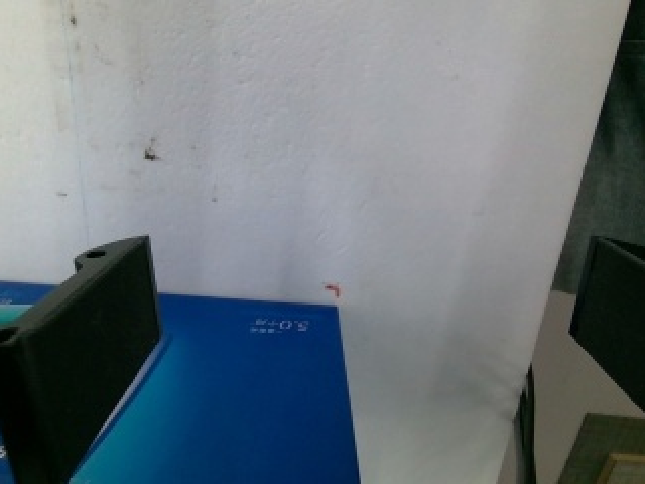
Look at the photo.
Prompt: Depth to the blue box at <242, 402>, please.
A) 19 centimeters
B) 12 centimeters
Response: A) 19 centimeters

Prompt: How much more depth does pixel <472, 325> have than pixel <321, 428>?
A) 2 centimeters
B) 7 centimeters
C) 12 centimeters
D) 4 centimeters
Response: C) 12 centimeters

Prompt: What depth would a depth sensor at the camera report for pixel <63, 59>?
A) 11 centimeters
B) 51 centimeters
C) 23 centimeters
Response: C) 23 centimeters

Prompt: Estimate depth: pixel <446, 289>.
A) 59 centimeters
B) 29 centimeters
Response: B) 29 centimeters

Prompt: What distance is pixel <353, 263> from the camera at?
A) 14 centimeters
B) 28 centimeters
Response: B) 28 centimeters

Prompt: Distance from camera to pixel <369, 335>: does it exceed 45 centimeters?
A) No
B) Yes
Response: A) No

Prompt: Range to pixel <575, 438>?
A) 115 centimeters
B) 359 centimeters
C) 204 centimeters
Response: A) 115 centimeters

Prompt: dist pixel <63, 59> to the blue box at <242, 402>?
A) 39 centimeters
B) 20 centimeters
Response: B) 20 centimeters

